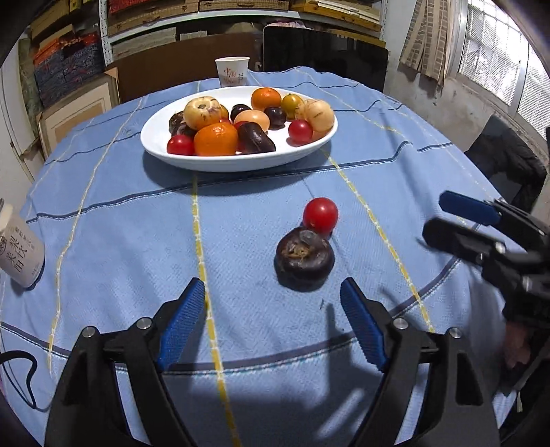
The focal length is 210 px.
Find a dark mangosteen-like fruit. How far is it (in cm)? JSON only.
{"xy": [304, 257], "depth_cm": 13.4}
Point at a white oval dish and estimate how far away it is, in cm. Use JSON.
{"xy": [320, 142], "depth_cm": 19.0}
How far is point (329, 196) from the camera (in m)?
0.198
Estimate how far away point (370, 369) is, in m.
0.105
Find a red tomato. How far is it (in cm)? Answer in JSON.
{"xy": [320, 213], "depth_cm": 15.2}
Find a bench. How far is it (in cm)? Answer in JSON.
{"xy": [120, 240], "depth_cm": 15.5}
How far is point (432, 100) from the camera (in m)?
0.961
